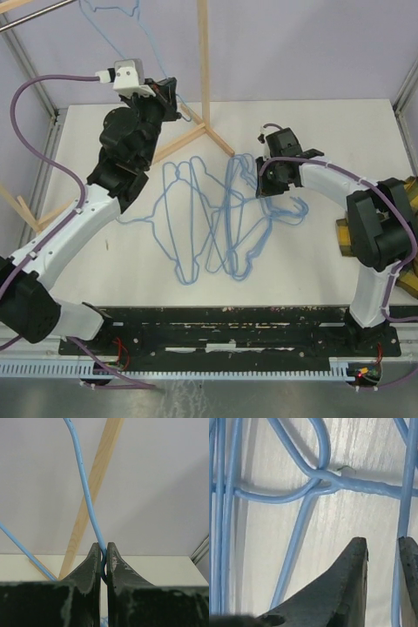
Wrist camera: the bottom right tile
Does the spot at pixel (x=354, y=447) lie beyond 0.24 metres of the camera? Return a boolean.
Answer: False
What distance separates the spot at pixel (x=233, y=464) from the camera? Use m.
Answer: 0.204 metres.
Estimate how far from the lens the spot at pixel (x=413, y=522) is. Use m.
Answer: 0.178 metres.
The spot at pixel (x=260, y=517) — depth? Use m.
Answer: 0.213 metres.
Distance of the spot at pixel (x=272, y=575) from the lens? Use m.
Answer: 0.227 metres.
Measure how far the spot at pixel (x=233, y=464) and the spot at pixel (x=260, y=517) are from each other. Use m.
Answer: 0.030 metres.
